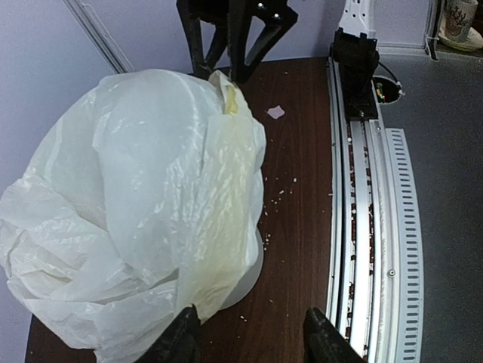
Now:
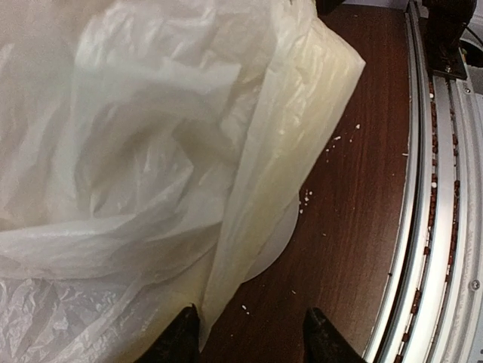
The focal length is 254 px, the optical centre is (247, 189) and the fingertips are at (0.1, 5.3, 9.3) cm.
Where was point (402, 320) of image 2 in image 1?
[344, 304]
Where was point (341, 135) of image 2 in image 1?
[284, 189]
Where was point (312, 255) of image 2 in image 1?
[278, 275]
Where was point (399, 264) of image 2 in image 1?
[337, 269]
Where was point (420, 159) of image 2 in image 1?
[343, 193]
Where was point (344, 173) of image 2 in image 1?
[289, 217]
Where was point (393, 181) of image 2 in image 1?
[323, 216]
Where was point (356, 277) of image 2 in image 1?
[308, 283]
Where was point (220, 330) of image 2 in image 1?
[230, 335]
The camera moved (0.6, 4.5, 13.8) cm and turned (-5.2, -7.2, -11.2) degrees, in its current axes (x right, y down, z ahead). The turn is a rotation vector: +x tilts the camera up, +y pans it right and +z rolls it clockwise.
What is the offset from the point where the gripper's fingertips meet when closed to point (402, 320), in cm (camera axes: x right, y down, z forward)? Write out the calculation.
Same point in image 1: (344, 304)
Lens distortion: too large to triangulate
Depth by eye ≈ 18.4 cm
Right of the camera ≈ 14.3 cm
Down from the camera ≈ 12.1 cm
From the fingertips = (right, down, depth) - fingertips = (14.3, 12.1, 18.4) - (0.1, 5.3, 9.3) = (14.2, 6.8, 9.1) cm
Would closing now pinch that exact spot? no
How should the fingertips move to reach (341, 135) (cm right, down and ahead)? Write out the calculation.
Same point in image 1: (284, 189)
Lens distortion: too large to triangulate
Depth by eye ≈ 29.4 cm
Right of the camera ≈ 11.5 cm
Down from the camera ≈ -6.6 cm
From the fingertips = (right, down, depth) - fingertips = (11.5, -6.6, 29.4) - (0.1, 5.3, 9.3) = (11.4, -11.9, 20.1) cm
Would closing now pinch that exact spot? no
